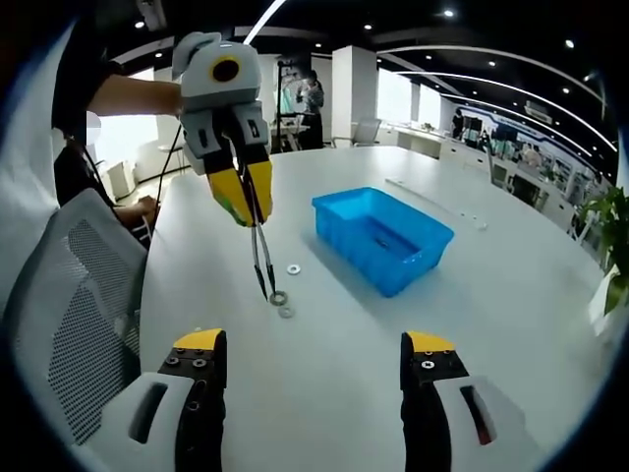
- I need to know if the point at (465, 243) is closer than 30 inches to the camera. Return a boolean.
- true
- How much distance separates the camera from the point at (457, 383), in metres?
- I'd say 0.069 metres.
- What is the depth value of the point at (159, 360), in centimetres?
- It's roughly 13.2 centimetres from the lens.
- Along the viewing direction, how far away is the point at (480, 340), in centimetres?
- Estimated at 14.9 centimetres.
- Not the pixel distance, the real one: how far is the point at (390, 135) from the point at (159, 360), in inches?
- 137.3 inches
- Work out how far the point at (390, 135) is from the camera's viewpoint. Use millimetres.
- Around 2822 millimetres.
